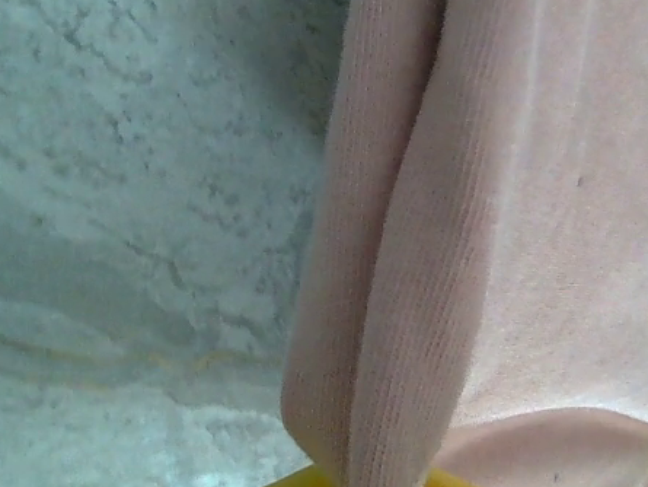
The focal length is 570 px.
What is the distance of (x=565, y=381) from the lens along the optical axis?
15.8 cm

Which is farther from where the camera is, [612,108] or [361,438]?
[612,108]

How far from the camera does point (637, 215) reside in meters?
0.147

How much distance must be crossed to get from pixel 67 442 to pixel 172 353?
23mm

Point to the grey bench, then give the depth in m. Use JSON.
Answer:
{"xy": [77, 220], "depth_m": 0.086}

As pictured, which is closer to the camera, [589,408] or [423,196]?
[423,196]

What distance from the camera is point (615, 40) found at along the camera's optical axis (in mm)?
119

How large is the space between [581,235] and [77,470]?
0.122 m

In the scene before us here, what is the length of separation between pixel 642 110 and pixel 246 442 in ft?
0.394

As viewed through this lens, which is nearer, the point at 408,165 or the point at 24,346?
the point at 408,165

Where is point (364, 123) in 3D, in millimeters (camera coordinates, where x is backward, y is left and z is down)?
(-71, -5, -15)

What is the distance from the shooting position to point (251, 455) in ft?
0.415

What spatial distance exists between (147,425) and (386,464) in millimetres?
60

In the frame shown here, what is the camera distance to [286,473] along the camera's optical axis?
13.5 centimetres

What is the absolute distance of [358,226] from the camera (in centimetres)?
7.2

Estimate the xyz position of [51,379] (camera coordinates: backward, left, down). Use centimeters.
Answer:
(-9.4, 4.4, 2.2)

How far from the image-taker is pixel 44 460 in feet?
0.326

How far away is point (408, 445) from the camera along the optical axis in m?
0.065

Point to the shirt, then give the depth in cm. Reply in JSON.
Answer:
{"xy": [571, 191], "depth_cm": 13.0}
